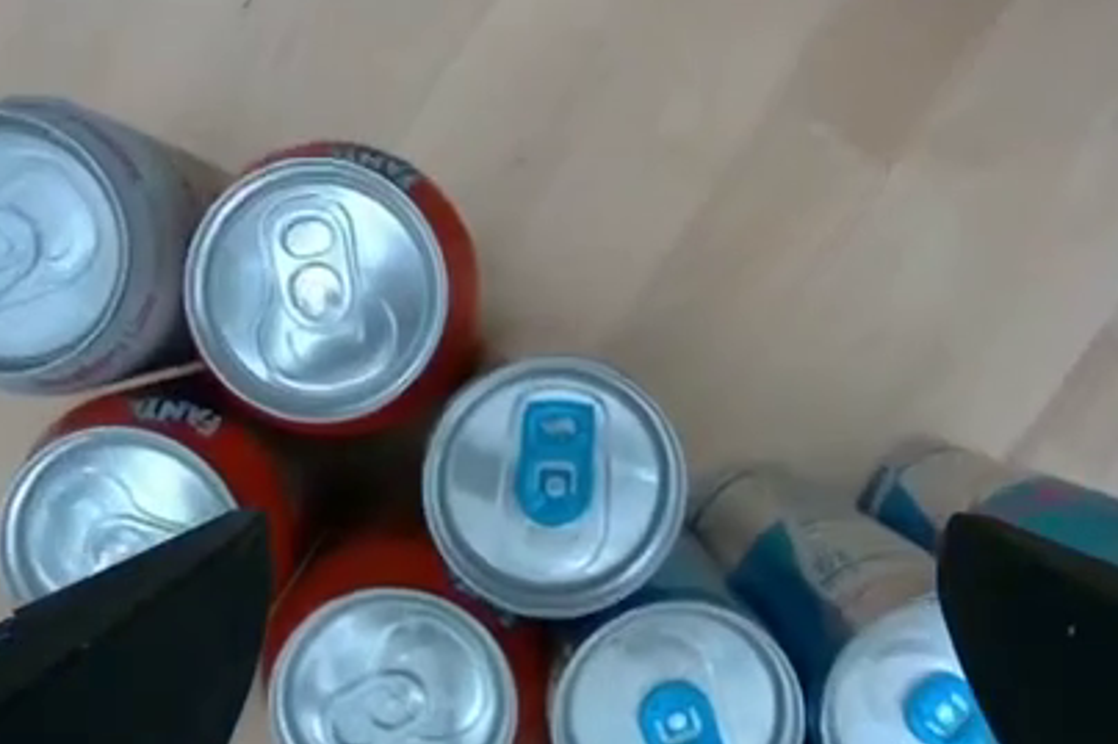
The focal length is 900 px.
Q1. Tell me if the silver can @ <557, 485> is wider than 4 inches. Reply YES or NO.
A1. NO

